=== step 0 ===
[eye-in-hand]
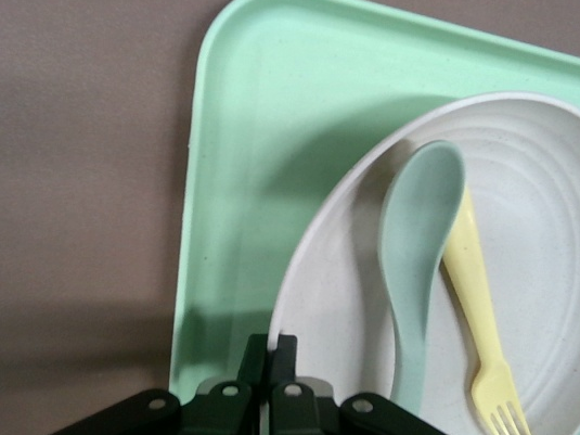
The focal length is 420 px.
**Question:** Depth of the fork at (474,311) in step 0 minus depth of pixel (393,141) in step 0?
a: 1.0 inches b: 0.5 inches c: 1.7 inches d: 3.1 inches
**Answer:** c

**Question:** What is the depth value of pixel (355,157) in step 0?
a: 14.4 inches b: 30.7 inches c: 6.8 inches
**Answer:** c

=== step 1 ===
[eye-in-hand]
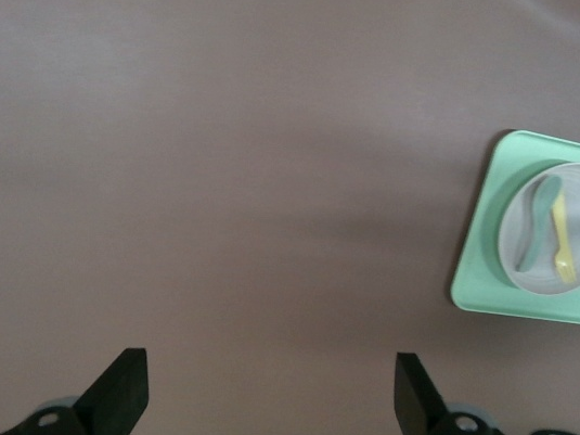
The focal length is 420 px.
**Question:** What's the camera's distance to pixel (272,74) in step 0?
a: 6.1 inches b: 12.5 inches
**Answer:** a

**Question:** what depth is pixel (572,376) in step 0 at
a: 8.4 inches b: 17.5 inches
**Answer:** a

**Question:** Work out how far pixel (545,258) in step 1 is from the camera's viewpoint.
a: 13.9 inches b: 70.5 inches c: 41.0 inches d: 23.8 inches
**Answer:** d

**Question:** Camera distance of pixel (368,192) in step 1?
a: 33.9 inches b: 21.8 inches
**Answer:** b

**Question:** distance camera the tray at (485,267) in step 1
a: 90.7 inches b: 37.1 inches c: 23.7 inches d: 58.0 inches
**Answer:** c

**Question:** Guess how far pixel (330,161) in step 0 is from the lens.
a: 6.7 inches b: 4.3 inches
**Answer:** a

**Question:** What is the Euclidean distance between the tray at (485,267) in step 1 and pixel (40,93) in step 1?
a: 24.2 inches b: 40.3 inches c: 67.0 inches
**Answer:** a

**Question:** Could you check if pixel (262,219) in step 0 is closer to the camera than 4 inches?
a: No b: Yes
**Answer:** a

